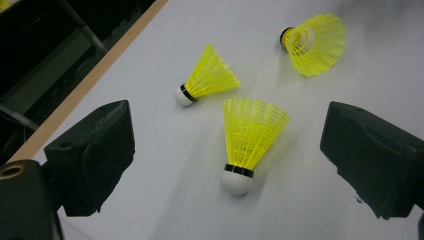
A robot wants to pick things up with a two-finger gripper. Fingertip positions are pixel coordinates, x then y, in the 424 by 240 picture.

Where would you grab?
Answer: [[215, 124], [293, 139]]

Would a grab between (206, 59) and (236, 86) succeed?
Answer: Yes

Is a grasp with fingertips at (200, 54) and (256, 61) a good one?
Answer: No

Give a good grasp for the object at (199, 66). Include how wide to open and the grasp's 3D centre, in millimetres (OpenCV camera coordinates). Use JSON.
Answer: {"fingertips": [[185, 71], [240, 84]], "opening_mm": 86, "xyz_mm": [-1, -52, 266]}

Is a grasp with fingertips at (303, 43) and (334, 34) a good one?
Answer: No

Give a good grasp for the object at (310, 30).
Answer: [[278, 49], [357, 25]]

